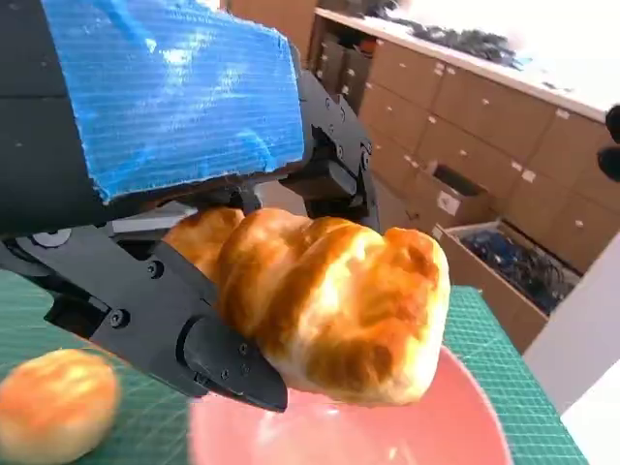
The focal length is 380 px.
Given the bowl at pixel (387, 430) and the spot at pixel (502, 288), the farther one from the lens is the spot at pixel (502, 288).
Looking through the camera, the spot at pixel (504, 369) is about 16.5 in away.
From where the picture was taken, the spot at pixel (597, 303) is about 31.7 in away.
